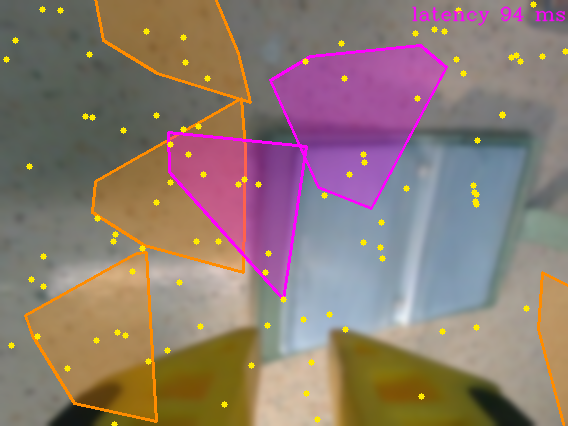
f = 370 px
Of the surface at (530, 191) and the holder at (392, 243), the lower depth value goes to the holder at (392, 243).
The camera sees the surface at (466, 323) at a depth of 23.1 cm.
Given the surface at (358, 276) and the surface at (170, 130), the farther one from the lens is the surface at (358, 276).
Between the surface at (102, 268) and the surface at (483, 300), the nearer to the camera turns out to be the surface at (102, 268).
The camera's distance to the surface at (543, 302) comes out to 26.0 cm.
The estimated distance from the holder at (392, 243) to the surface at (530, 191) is 10.5 cm.
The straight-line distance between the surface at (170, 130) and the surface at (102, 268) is 5.6 cm.
